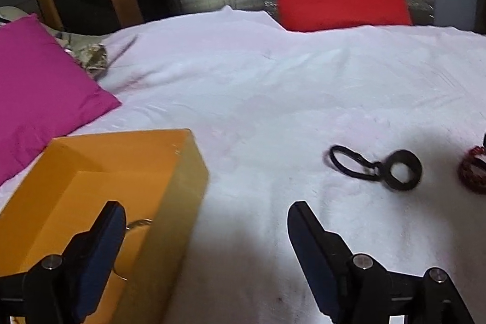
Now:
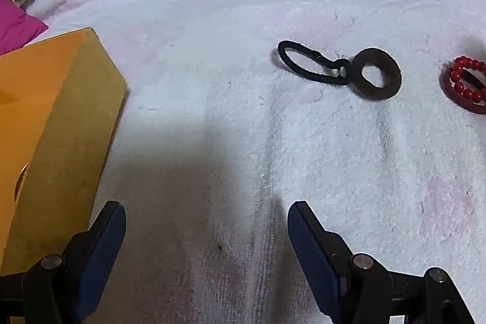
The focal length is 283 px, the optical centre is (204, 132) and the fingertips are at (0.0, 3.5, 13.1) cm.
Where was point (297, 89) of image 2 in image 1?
[342, 185]
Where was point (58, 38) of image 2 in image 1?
[160, 132]
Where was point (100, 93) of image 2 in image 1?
[193, 181]
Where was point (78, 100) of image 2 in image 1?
[181, 186]
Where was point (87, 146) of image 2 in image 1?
[182, 220]
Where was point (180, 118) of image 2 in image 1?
[252, 203]
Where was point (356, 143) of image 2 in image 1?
[384, 225]
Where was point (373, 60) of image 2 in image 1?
[402, 159]
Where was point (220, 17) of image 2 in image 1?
[284, 120]
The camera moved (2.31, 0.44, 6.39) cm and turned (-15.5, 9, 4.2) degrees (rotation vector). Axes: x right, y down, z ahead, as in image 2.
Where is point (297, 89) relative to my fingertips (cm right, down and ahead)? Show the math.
Match in image 1: (342, 185)
Lens distortion: too large to triangulate
Estimated depth ≈ 19.5 cm
Right of the camera ≈ 6.7 cm
Down from the camera ≈ -3.1 cm
Offset = (right, down, depth) − fingertips = (6.7, -3.1, 19.5) − (0.0, 3.5, 13.1) = (6.7, -6.6, 6.4) cm
Would closing now pinch that exact spot? no
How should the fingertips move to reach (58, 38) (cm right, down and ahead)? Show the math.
Match in image 1: (160, 132)
Lens distortion: too large to triangulate
Estimated depth ≈ 18.3 cm
Right of the camera ≈ -10.9 cm
Down from the camera ≈ -7.0 cm
Offset = (right, down, depth) − fingertips = (-10.9, -7.0, 18.3) − (0.0, 3.5, 13.1) = (-10.9, -10.5, 5.2) cm
Would closing now pinch that exact spot? no
